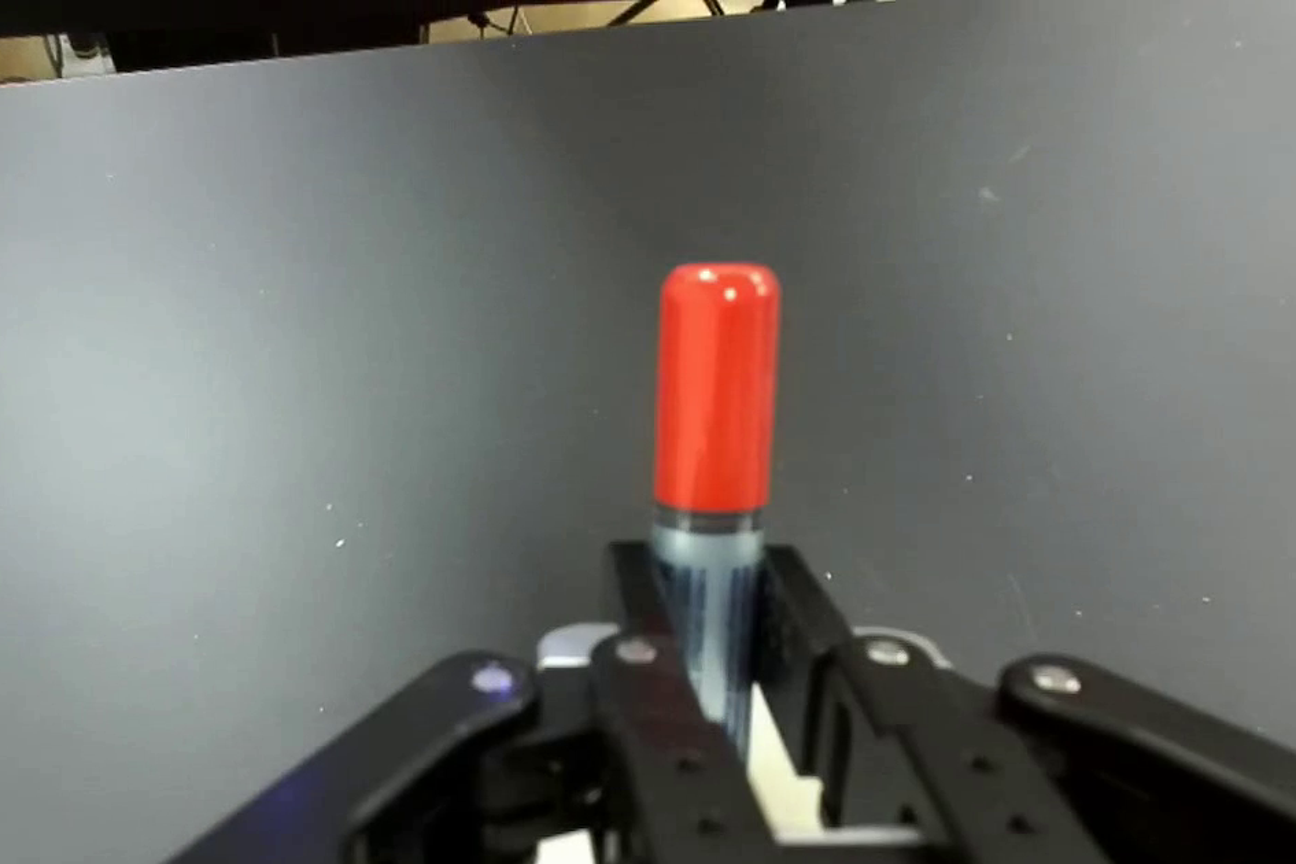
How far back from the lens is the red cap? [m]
That's 0.150 m.

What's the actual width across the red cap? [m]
Close to 0.018 m.

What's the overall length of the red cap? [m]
Around 0.038 m, longest side.

